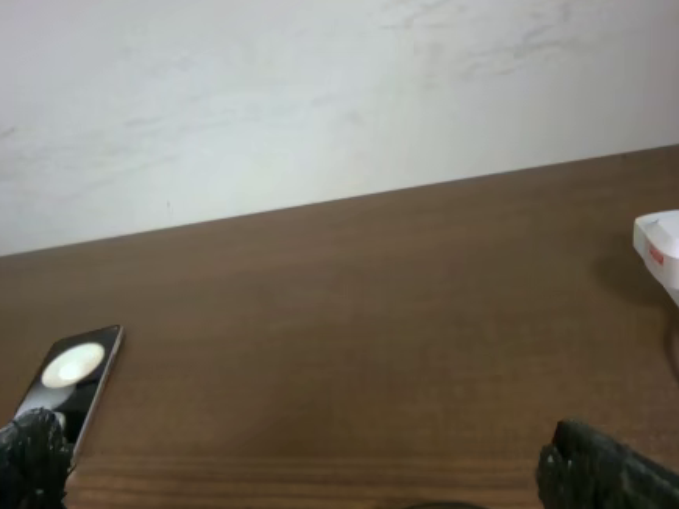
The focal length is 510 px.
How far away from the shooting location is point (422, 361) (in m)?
0.357

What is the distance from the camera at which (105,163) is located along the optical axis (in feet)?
2.109

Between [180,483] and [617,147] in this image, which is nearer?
[180,483]

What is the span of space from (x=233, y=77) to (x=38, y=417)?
54.8 cm

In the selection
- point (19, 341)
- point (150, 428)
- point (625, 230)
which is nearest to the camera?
point (150, 428)

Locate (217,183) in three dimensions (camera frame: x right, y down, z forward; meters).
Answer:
(-0.157, -0.091, 0.642)

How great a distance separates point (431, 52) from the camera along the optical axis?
54.7 cm

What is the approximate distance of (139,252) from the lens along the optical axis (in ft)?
2.066

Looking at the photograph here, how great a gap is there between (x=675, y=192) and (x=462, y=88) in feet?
0.750

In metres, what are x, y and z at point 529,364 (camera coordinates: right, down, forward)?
(0.123, 0.071, 0.335)

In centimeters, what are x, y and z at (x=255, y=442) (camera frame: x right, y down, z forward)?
(-5.5, 12.1, 32.3)

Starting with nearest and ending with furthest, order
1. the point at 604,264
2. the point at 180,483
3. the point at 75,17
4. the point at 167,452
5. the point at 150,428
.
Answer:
the point at 180,483, the point at 167,452, the point at 150,428, the point at 604,264, the point at 75,17

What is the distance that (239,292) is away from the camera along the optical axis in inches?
19.37

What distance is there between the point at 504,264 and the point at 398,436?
7.72 inches

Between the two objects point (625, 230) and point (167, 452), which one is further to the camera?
point (625, 230)

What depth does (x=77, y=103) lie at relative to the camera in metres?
0.608

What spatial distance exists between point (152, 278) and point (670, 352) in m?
0.476

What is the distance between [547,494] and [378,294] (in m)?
0.343

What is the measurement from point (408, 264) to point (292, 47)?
10.92 inches

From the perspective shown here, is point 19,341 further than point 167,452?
Yes

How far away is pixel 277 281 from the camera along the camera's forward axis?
1.622 feet

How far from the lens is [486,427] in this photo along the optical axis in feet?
0.981

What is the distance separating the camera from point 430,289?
42.8 cm
